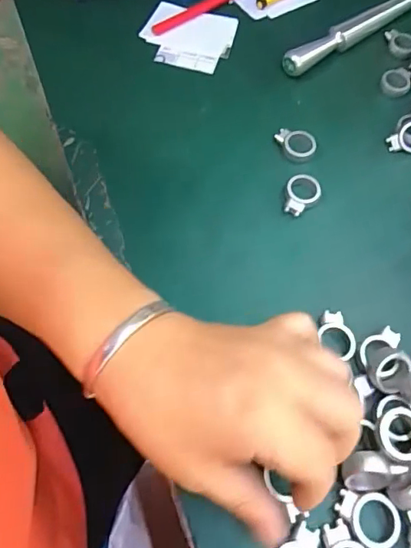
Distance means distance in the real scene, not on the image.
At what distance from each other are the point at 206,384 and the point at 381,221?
21.2cm

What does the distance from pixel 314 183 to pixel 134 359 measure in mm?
197

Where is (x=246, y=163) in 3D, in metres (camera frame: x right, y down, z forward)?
(0.033, -0.088, 0.367)

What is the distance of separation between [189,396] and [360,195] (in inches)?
8.82

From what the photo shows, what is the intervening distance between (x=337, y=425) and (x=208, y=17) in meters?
0.378

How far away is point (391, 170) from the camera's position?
0.365 metres

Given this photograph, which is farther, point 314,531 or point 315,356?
point 314,531

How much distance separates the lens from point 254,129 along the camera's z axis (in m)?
0.378

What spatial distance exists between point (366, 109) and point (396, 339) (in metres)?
0.203

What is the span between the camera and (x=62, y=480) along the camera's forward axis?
1.224 feet

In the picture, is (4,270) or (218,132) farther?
(218,132)

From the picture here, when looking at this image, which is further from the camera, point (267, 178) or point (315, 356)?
point (267, 178)

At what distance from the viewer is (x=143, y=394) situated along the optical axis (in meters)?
0.219

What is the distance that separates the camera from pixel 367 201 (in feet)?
1.170

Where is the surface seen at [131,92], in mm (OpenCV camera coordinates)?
(-63, -158, 406)

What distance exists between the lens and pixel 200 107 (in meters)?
0.391

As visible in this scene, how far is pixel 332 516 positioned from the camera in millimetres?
273

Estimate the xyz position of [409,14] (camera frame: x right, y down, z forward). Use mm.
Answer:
(204, -259, 429)

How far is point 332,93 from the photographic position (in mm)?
392

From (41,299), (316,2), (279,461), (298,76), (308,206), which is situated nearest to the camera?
(279,461)

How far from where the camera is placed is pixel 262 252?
33.8 cm

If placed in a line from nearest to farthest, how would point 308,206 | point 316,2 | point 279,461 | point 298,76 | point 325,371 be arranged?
point 279,461, point 325,371, point 308,206, point 298,76, point 316,2

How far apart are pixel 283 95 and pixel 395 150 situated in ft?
0.349
